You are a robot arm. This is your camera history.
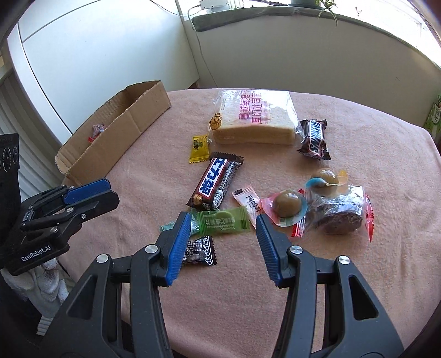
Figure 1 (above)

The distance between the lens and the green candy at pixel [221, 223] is 0.149 meters.
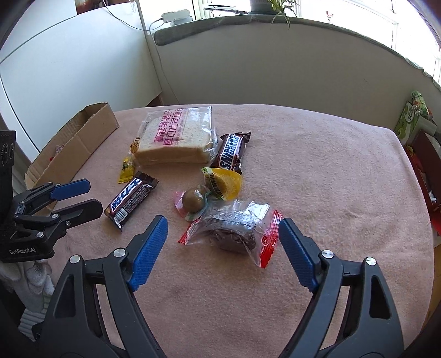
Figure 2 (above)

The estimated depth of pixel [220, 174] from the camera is 0.159 meters.
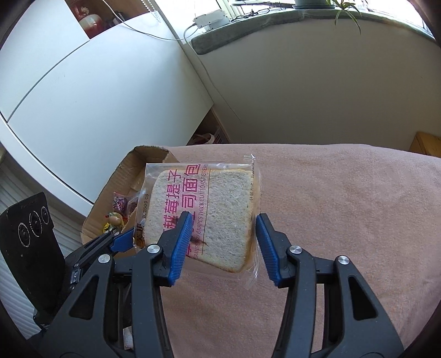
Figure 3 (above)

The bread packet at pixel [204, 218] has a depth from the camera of 0.123 meters.
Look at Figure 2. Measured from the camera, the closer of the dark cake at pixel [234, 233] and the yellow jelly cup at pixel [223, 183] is the dark cake.
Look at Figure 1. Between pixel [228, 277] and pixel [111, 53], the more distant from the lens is pixel [111, 53].
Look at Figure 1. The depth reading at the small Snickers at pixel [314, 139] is 0.175 meters.
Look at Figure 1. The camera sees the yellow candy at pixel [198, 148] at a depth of 0.221 meters.
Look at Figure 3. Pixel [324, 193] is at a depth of 0.191 meters.
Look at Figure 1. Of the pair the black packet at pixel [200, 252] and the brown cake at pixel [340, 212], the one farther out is the black packet.
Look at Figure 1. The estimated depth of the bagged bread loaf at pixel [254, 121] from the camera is 0.193 meters.
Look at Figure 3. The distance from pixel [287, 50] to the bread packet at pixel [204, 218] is 0.552 meters.
